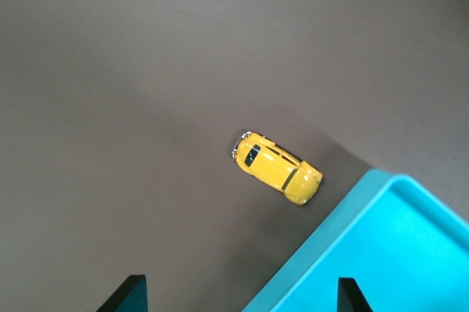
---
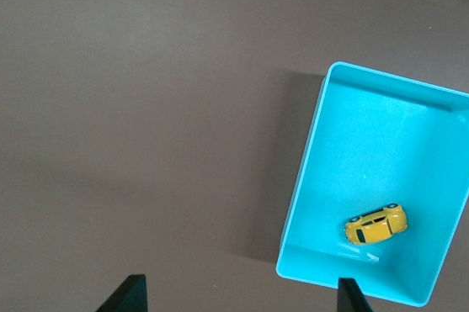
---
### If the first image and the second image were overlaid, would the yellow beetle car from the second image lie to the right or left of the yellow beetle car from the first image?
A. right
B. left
A.

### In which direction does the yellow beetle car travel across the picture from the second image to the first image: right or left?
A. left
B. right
A.

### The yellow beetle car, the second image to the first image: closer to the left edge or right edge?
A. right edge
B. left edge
B.

